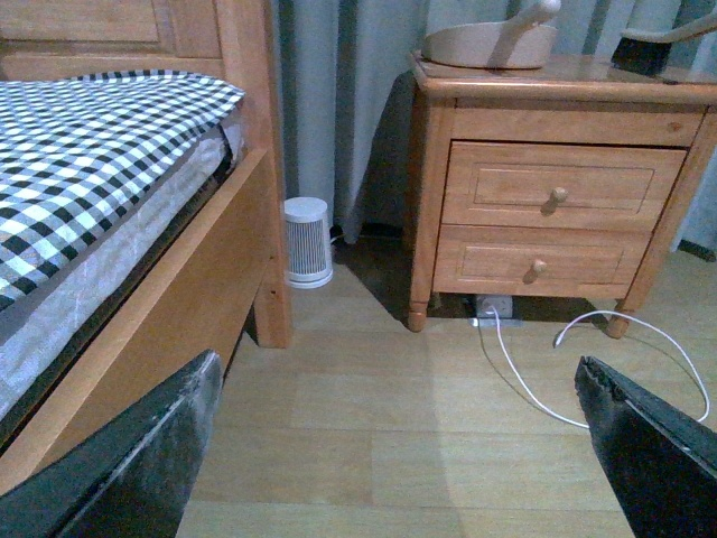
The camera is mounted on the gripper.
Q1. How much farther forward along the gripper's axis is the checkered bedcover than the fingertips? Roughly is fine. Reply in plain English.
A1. Looks like 28 centimetres.

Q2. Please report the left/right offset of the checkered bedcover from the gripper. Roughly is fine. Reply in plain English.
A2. 22 centimetres left, approximately.

